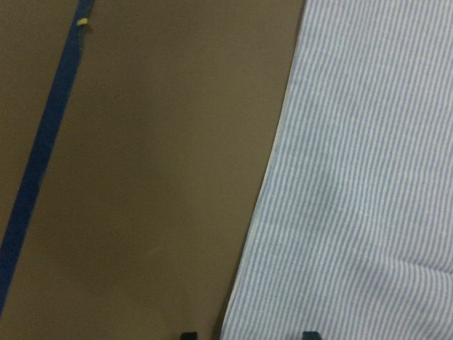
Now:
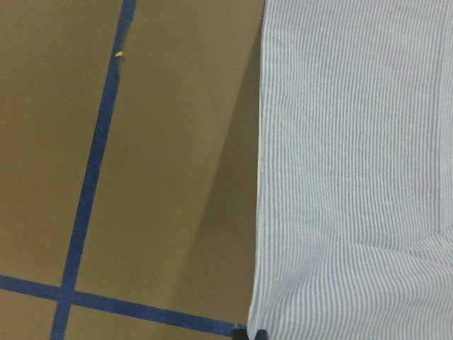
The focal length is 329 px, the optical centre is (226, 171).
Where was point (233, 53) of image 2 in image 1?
[247, 31]
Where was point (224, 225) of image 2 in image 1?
[216, 282]
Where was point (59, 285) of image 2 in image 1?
out of view
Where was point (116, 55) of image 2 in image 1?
[79, 23]
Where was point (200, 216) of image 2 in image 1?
[181, 265]
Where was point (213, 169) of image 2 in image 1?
[205, 197]
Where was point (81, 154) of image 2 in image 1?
[15, 162]
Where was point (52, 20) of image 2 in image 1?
out of view
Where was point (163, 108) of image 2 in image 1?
[139, 103]
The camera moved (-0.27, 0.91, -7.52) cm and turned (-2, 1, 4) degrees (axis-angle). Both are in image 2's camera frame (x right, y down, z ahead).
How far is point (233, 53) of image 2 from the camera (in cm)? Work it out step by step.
Same point in image 1: (247, 31)
Lens distortion: small
With the camera's turn undone = (247, 31) rotated by (2, -1, -4) degrees = (231, 16)
Disparity in y = 16 − 53 = -37 px
Pixels from centre = 16 − 171 = -155 px
Depth = (focal length × move down − pixels from centre × move ahead) / disparity = (329 × 0.91 − (-155) × (-7.52)) / (-37) = (299.39 − 1165.6) / (-37) = -866.21 / (-37) = 23.4 cm
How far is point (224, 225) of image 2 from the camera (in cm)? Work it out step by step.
Same point in image 1: (216, 282)
Lens distortion: small
With the camera's turn undone = (216, 282) rotated by (2, -1, -4) degrees = (218, 270)
Disparity in y = 270 − 225 = 45 px
Pixels from centre = 270 − 171 = 99 px
Depth = (focal length × move down − pixels from centre × move ahead) / disparity = (329 × 0.91 − 99 × (-7.52)) / 45 = (299.39 − (-744.48)) / 45 = 1043.87 / 45 = 23.2 cm
